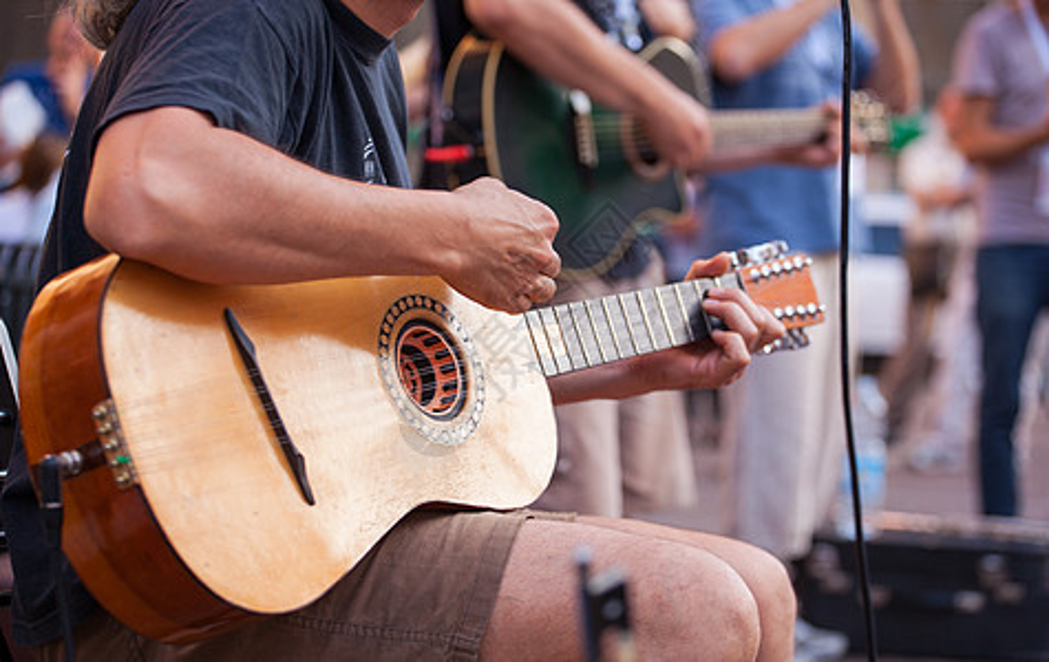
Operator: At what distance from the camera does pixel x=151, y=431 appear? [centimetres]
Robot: approx. 164.9 cm
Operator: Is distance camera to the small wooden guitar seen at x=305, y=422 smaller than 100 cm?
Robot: no
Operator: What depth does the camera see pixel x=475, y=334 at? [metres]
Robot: approx. 1.980 m
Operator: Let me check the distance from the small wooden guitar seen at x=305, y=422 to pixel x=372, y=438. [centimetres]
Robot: approx. 8.0 cm
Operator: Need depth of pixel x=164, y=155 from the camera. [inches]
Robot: approx. 65.6 in
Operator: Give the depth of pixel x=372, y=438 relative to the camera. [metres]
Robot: approx. 1.815 m
